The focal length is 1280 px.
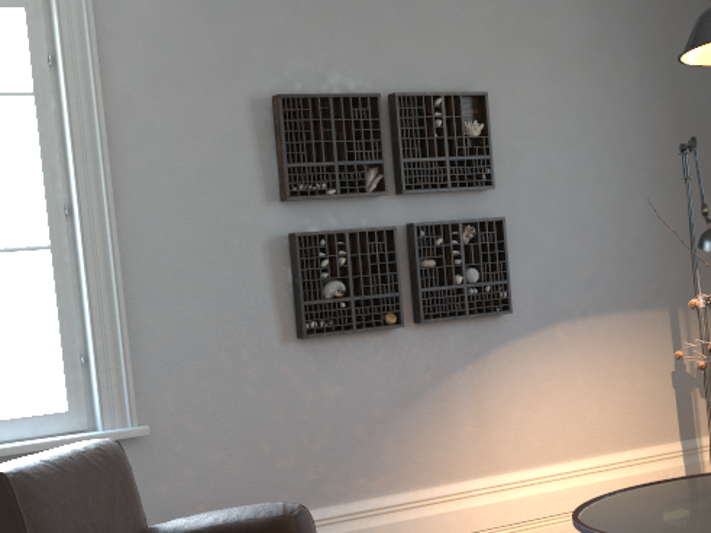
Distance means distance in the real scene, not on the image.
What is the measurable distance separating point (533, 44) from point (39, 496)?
3.34 metres

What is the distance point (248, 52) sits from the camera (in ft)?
16.6

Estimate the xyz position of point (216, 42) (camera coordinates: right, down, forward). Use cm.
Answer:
(-54, -86, 499)

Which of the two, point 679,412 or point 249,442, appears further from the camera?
point 679,412

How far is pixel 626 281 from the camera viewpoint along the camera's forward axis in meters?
5.91

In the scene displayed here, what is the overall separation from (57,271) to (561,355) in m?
2.29

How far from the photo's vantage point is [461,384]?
5412mm

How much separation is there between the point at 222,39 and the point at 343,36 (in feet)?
1.80

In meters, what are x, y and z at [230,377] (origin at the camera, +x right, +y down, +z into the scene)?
(-0.48, 0.42, 4.88)

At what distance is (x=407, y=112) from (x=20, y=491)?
2.62 m

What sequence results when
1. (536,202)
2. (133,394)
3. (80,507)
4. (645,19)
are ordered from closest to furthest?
(80,507)
(133,394)
(536,202)
(645,19)

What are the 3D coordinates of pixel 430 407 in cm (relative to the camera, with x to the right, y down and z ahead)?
(31, 59, 533)

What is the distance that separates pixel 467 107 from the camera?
218 inches

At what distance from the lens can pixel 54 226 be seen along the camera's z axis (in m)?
4.63

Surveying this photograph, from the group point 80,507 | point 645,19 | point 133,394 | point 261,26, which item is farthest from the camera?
point 645,19

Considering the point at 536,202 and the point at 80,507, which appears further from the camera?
the point at 536,202

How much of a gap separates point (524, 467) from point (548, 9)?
204 centimetres

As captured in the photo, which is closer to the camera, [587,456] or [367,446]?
[367,446]

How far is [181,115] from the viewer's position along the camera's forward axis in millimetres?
4887

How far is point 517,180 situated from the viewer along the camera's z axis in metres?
5.65

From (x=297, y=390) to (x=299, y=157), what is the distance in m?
0.92

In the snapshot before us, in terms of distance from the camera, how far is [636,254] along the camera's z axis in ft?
19.6

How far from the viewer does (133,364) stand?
4697mm
